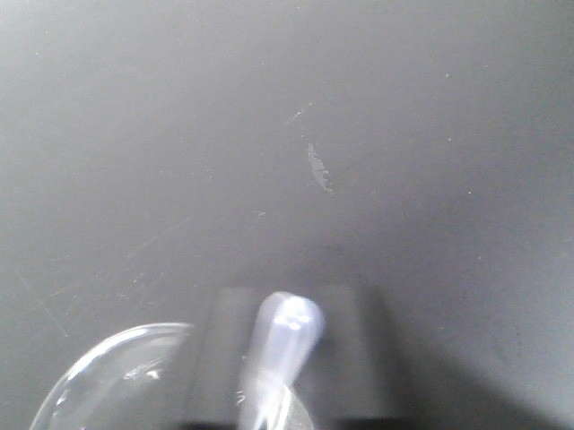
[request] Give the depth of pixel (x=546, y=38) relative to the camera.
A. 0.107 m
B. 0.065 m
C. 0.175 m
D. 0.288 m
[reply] D.
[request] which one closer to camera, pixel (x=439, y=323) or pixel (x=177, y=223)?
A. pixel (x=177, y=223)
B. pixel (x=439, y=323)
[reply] B.
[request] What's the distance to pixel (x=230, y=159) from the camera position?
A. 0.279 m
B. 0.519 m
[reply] A.
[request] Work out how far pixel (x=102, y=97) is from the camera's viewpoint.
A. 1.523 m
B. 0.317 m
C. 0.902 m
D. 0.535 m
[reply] B.
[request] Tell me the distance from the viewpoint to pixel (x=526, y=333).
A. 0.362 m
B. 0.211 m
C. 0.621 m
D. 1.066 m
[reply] B.
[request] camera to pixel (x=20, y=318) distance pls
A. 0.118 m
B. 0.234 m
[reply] B.
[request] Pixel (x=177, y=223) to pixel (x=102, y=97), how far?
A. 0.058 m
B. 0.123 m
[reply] B.
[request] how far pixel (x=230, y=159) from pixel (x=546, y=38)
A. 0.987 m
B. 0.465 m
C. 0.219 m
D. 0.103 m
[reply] C.
